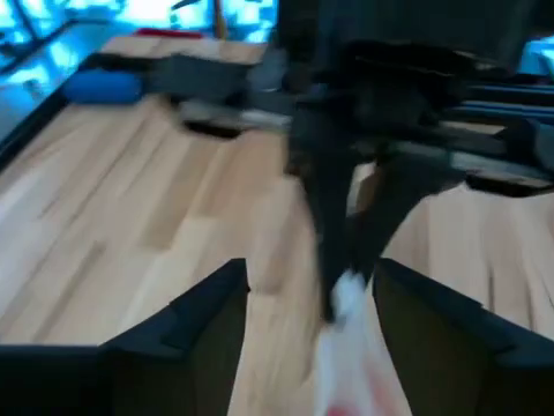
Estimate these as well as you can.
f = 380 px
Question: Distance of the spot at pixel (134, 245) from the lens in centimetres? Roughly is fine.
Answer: 40 centimeters

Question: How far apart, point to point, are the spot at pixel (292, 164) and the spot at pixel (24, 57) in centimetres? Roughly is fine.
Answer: 333 centimeters

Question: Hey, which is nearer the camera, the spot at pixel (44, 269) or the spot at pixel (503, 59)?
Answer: The spot at pixel (503, 59)

